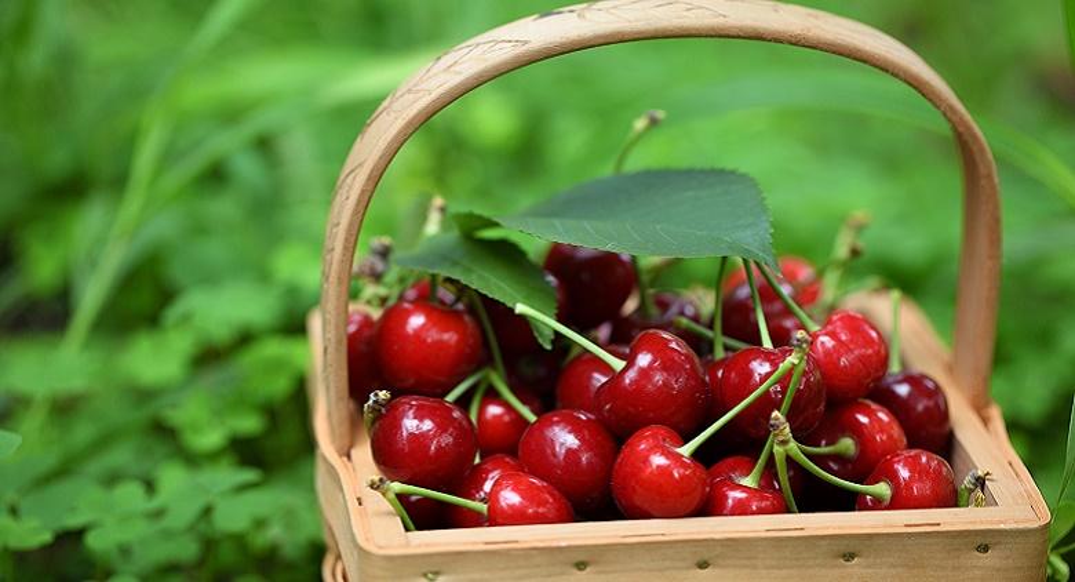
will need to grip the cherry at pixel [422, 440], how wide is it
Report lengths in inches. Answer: ~0.9 inches
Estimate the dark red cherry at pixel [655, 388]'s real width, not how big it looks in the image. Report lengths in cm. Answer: ~2.4 centimeters
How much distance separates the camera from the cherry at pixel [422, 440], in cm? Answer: ~41.3 centimeters
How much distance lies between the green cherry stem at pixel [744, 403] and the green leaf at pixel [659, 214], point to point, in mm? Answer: ~58 millimeters
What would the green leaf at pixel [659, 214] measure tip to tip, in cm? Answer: ~6.1 centimeters
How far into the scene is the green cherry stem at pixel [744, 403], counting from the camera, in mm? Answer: ~402 millimeters
